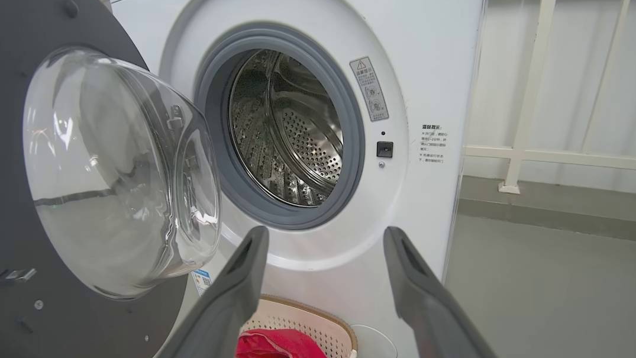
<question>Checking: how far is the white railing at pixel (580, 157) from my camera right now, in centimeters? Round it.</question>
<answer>110 centimeters.</answer>
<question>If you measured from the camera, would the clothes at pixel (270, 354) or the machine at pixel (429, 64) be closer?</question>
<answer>The machine.</answer>
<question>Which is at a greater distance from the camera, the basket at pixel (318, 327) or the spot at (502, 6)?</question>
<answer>The spot at (502, 6).</answer>
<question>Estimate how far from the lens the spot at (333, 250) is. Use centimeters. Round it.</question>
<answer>53 centimeters.</answer>
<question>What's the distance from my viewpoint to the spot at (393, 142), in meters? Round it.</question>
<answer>0.41 meters.</answer>
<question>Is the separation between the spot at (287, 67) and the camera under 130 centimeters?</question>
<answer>Yes.</answer>
